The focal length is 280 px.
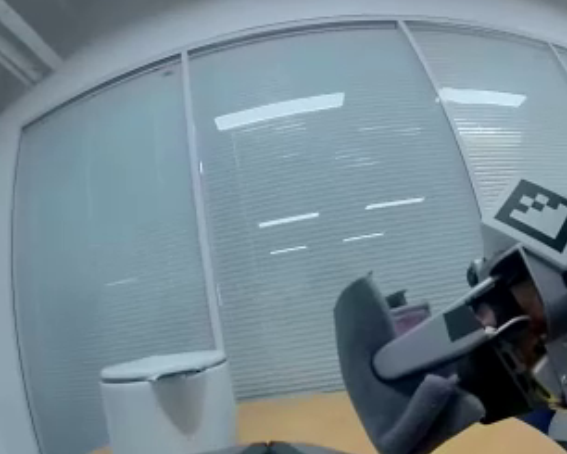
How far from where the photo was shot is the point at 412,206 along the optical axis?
3.497 feet

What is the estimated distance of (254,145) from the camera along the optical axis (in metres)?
1.191

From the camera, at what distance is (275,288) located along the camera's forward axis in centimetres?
100.6

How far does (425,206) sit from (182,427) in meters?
1.117

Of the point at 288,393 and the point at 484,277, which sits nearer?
the point at 484,277

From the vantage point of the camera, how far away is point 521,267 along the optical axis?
0.480ft

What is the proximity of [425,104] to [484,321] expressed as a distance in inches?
52.48

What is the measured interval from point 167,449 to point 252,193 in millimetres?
1005

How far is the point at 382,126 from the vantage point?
3.874 feet

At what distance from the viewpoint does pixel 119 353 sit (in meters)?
0.948

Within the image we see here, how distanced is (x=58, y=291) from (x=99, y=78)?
1180mm

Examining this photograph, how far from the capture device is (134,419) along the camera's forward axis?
17.5cm

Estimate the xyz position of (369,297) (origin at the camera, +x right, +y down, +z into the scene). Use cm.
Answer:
(6.2, 4.8, 18.9)

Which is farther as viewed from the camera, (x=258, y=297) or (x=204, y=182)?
(x=204, y=182)

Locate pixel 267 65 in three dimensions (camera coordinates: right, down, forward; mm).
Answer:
(-69, -777, 1328)

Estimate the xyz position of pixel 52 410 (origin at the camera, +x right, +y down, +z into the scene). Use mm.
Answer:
(-1099, 780, 875)

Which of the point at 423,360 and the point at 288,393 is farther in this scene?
the point at 288,393

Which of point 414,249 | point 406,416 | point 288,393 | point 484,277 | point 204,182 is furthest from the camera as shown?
point 204,182

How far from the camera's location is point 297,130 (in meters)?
1.199

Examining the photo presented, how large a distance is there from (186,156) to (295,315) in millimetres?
809

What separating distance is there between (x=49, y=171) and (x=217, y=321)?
1.235m

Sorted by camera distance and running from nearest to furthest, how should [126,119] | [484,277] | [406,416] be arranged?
[406,416]
[484,277]
[126,119]

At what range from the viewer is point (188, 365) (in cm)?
21.3
